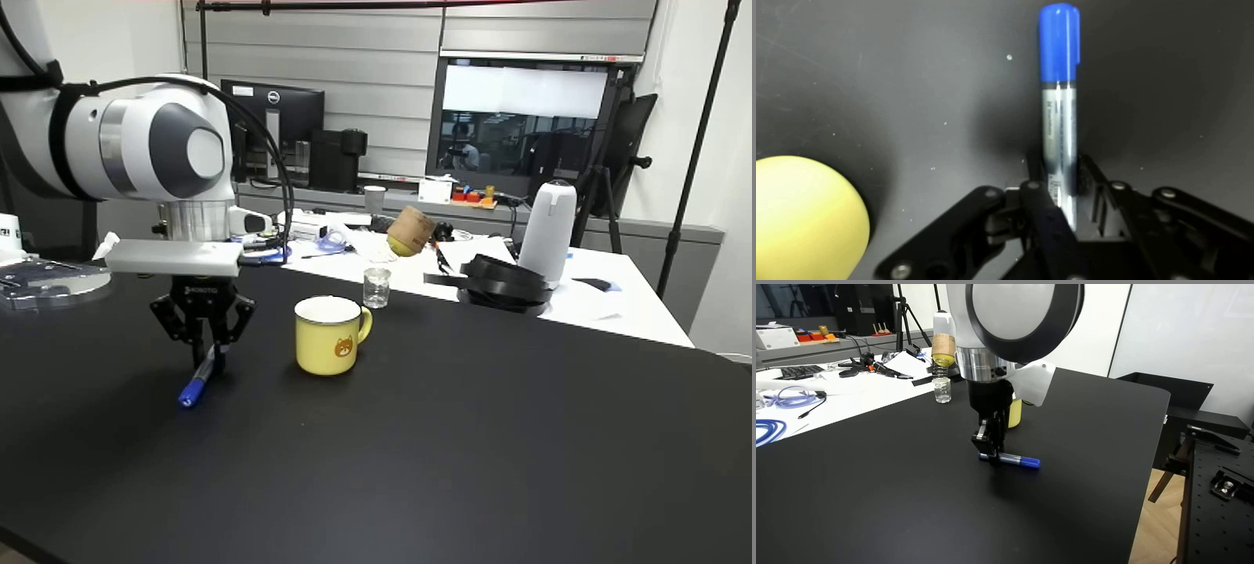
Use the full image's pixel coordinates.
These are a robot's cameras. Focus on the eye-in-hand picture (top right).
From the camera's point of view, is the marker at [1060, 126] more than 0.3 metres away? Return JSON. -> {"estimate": false}
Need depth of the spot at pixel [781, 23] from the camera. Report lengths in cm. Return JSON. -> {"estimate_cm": 15.6}
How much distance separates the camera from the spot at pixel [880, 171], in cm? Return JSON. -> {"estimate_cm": 17.9}
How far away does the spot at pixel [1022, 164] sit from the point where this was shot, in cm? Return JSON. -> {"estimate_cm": 17.5}
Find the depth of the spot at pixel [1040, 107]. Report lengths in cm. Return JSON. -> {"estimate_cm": 16.5}
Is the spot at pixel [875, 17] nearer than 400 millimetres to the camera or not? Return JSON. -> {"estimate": true}
